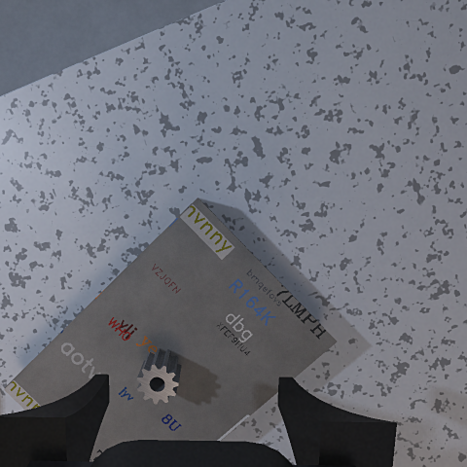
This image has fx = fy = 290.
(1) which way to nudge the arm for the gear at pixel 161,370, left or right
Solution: Looks like left.
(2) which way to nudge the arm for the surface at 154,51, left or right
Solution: Looks like left.
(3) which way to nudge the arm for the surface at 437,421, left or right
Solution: Looks like right.
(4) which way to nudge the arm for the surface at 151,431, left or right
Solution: Looks like left.
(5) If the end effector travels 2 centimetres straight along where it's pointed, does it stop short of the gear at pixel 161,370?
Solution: Yes
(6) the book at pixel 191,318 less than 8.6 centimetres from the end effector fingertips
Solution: Yes
